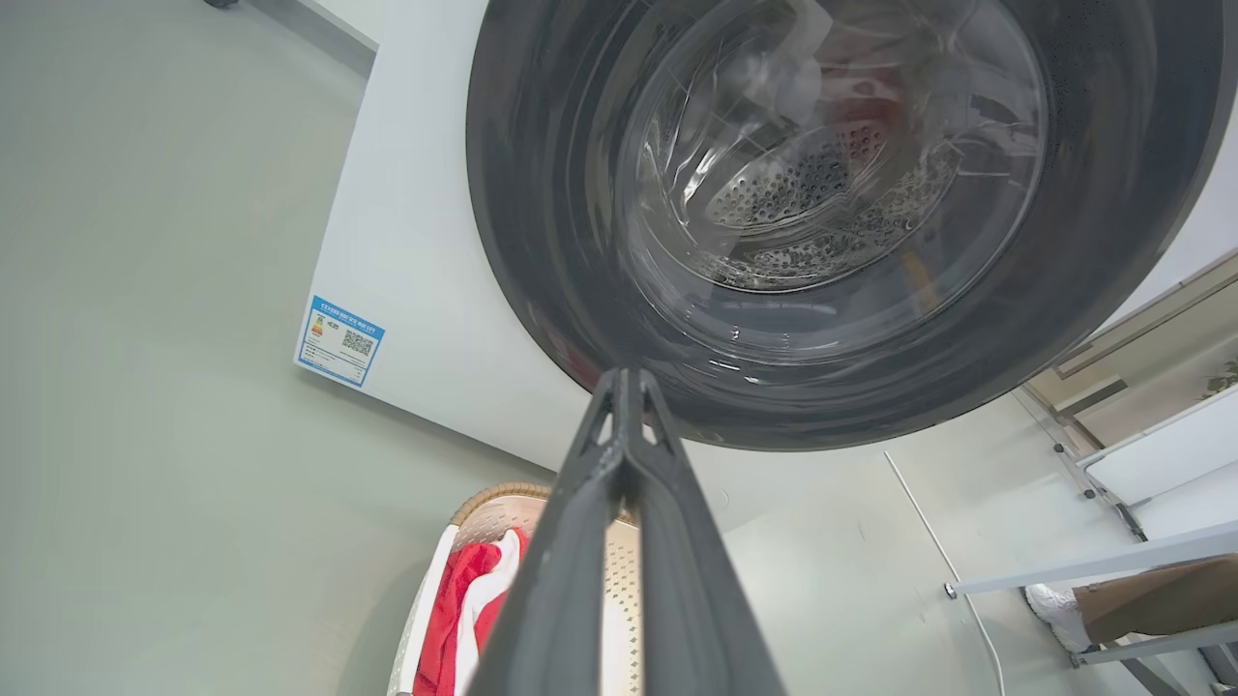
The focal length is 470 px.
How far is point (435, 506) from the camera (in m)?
0.541
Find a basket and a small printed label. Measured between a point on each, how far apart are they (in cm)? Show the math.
Basket: pixel (505, 508), depth ≈ 45.4 cm
Small printed label: pixel (341, 339), depth ≈ 49.1 cm
Difference across the image ≈ 24.7 cm
Depth difference = 49.1 − 45.4 = 3.7 cm
Total distance = √(difference across the image² + depth difference²) = √(24.7² + 3.7²) = 25.0 cm
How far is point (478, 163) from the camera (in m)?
0.318
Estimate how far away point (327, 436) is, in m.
0.516
